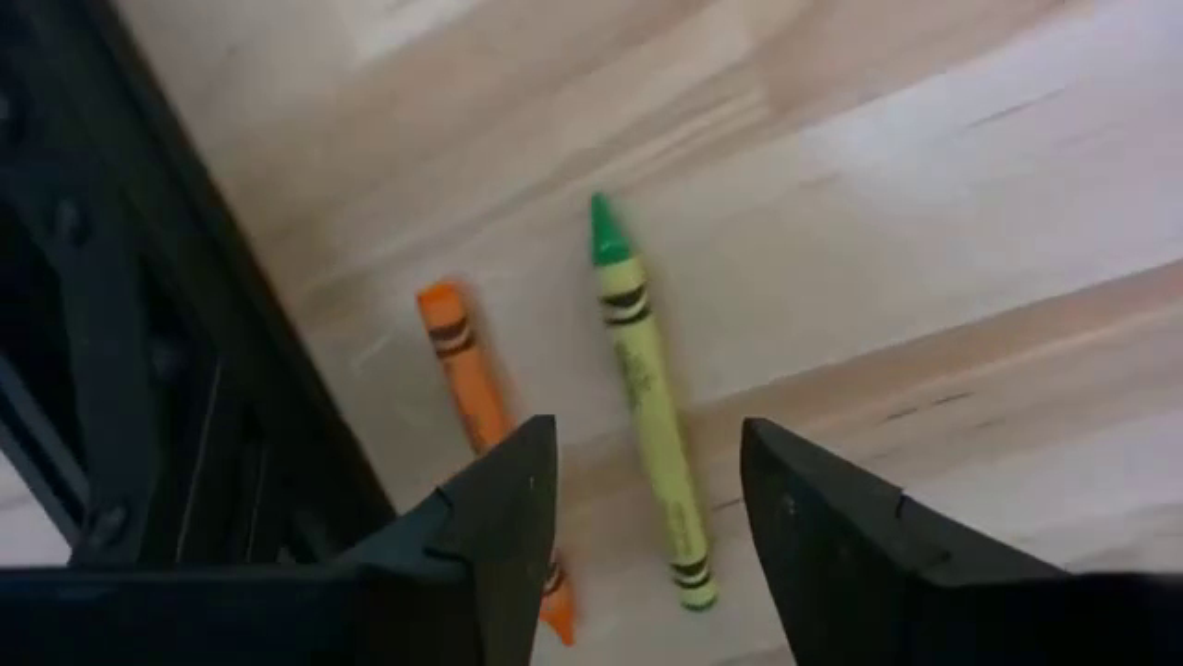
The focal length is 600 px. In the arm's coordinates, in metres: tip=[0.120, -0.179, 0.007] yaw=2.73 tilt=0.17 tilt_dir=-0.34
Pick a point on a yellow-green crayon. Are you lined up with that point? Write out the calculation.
Yellow-green crayon: pixel (644, 398)
Where the gripper would land: (657, 410)
Offset right in the image ~ -0.003 m
Offset up in the image ~ 0.002 m
Image right, in the arm's axes = (cos(yaw), sin(yaw)) = (cos(2.73), sin(2.73)) = (-0.916, 0.400)
Image up, in the arm's axes = (-sin(yaw), cos(yaw)) = (-0.400, -0.916)
Move = offset right * image right + offset up * image up = -0.003 * (-0.916, 0.400) + 0.002 * (-0.400, -0.916) = (0.002, -0.003) m
Target = tip + move = (0.120, -0.179) + (0.002, -0.003) = (0.122, -0.182) m
Length of the move = sqrt(0.002**2 + (-0.003)**2) = 0.004 m
Lined up (within 0.02 m)? 0.004 < 0.02, so yes
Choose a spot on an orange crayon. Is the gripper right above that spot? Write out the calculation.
Orange crayon: pixel (463, 359)
Where the gripper would land: (657, 410)
Offset right in the image ~ -0.042 m
Offset up in the image ~ 0.008 m
Image right, in the arm's axes = (cos(yaw), sin(yaw)) = (cos(2.73), sin(2.73)) = (-0.916, 0.400)
Image up, in the arm's axes = (-sin(yaw), cos(yaw)) = (-0.400, -0.916)
Move = offset right * image right + offset up * image up = -0.042 * (-0.916, 0.400) + 0.008 * (-0.400, -0.916) = (0.035, -0.024) m
Target = tip + move = (0.120, -0.179) + (0.035, -0.024) = (0.155, -0.203) m
Length of the move = sqrt(0.035**2 + (-0.024)**2) = 0.042 m
Lined up (within 0.02 m)? 0.042 >= 0.02, so no
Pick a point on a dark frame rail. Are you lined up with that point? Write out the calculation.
Dark frame rail: pixel (130, 370)
Where the gripper would land: (657, 410)
Offset right in the image ~ -0.093 m
Offset up in the image ~ 0.014 m
Image right, in the arm's axes = (cos(yaw), sin(yaw)) = (cos(2.73), sin(2.73)) = (-0.916, 0.400)
Image up, in the arm's axes = (-sin(yaw), cos(yaw)) = (-0.400, -0.916)
Move = offset right * image right + offset up * image up = -0.093 * (-0.916, 0.400) + 0.014 * (-0.400, -0.916) = (0.080, -0.050) m
Target = tip + move = (0.120, -0.179) + (0.080, -0.050) = (0.200, -0.229) m
Length of the move = sqrt(0.080**2 + (-0.050)**2) = 0.094 m
Lined up (within 0.02 m)? 0.094 >= 0.02, so no
